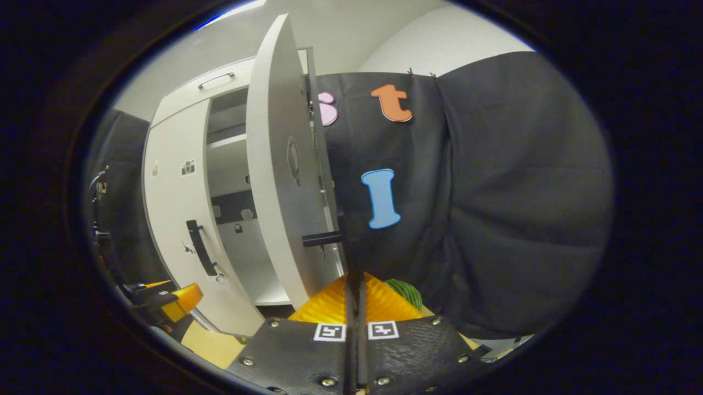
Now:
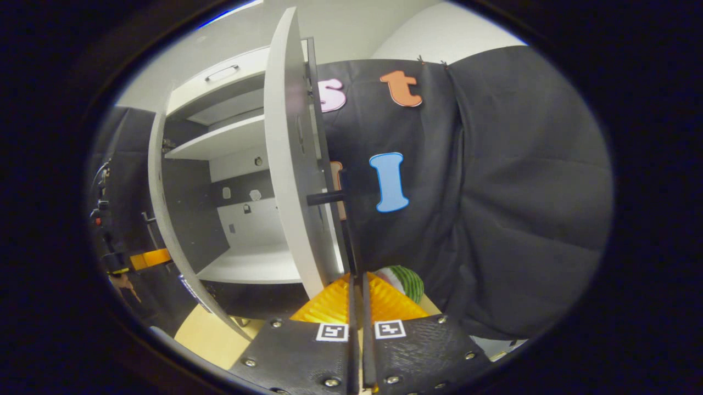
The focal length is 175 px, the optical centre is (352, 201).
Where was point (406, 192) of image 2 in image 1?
[398, 208]
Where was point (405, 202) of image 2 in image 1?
[397, 217]
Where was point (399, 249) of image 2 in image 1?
[393, 263]
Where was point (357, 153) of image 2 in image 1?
[349, 171]
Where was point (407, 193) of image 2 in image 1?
[398, 209]
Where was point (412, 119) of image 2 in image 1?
[403, 135]
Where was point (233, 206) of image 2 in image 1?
[224, 225]
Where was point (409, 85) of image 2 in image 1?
[400, 100]
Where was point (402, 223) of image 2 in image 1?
[394, 238]
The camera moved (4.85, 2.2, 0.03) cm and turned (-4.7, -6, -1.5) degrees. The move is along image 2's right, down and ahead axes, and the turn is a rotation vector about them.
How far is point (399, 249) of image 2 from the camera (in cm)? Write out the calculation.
Same point in image 1: (393, 263)
Lens distortion: too large to triangulate
Estimated depth ≈ 78.7 cm
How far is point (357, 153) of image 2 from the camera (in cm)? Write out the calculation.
Same point in image 1: (349, 171)
Lens distortion: too large to triangulate
Estimated depth ≈ 72.9 cm
